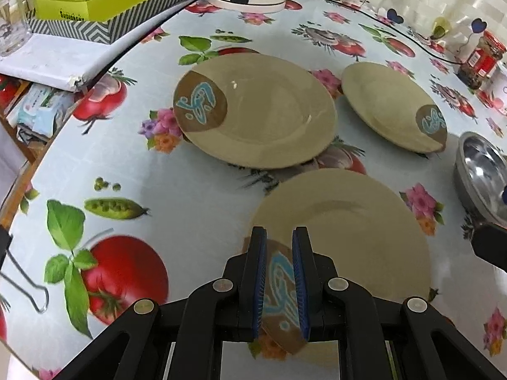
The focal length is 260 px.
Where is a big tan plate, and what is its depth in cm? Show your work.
Position in the image: (254, 110)
Endpoints: (174, 94), (335, 126)
Apparent size = sqrt((335 - 174)**2 + (126 - 94)**2) = 164 px
True size ~ 14.5 cm
Depth = focal length * true size / apparent size = 260 * 14.5 / 164 = 23.0 cm
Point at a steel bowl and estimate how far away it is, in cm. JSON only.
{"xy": [482, 174], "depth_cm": 26.1}
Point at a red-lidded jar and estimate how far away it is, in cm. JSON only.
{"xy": [482, 59], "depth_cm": 37.4}
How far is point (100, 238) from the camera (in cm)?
14.8
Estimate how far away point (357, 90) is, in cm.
27.4
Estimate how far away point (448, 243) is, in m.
0.203
